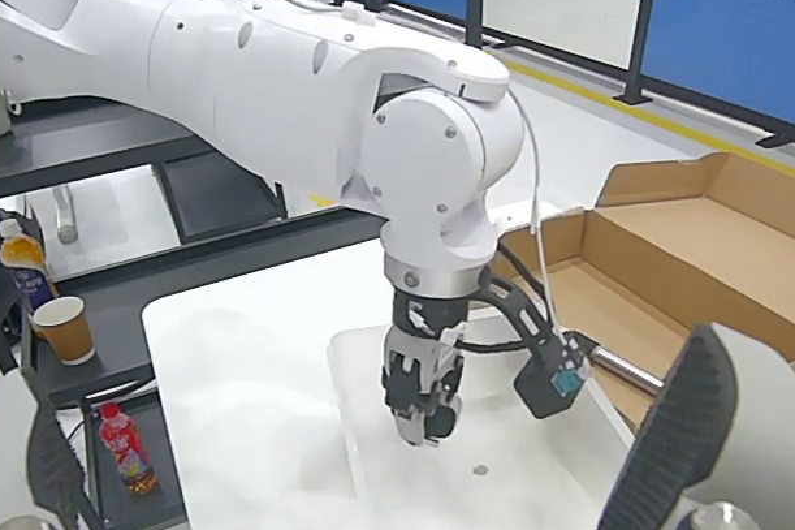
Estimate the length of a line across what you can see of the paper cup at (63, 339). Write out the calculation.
True size ≈ 11.7 cm
Endpoints: (54, 298), (69, 363)
Size in the image = √((69 − 54)² + (363 − 298)²) = 67 px
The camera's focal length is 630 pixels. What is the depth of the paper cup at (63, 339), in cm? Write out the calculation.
Distance from the camera = focal length × true size ÷ size in the image = 630 × 11.7 ÷ 67 = 110.0 cm
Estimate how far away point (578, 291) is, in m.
0.69
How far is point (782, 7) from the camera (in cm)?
219.8
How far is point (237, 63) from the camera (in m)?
0.36
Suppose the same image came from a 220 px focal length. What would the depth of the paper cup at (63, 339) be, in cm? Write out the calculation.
Distance from the camera = focal length × true size ÷ size in the image = 220 × 11.7 ÷ 67 = 38.4 cm
